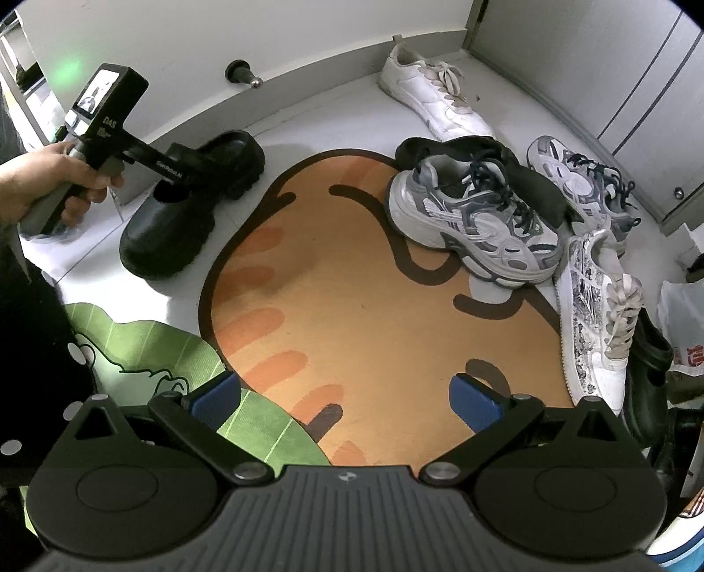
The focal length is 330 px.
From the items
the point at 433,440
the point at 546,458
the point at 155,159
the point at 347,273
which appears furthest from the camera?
the point at 347,273

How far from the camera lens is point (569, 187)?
435 mm

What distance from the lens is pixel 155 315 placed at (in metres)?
0.38

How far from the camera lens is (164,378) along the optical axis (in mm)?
348

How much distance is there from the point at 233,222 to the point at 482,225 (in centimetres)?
32.7

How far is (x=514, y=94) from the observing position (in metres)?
0.61

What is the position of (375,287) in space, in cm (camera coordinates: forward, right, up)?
(40.7, 3.4, 1.3)

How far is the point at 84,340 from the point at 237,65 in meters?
0.47

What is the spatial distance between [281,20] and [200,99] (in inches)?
7.15

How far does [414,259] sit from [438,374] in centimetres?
15.1

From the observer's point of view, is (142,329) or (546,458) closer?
(546,458)

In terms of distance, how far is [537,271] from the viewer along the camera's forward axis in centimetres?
38.1

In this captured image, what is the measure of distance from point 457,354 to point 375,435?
5.48 inches

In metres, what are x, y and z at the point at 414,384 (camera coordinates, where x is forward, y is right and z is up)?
(0.369, 0.077, -0.100)

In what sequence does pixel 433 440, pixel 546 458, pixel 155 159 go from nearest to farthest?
1. pixel 546 458
2. pixel 155 159
3. pixel 433 440

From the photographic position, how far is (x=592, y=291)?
34.6 cm

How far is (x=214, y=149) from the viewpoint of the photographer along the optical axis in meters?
0.40

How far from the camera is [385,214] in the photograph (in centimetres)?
44.6

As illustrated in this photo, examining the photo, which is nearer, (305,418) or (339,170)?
(305,418)

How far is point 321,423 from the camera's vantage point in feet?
1.14

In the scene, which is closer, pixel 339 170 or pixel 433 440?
pixel 433 440

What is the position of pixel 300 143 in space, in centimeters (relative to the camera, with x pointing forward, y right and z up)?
(49.1, -7.8, 25.5)

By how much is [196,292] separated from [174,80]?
313 mm
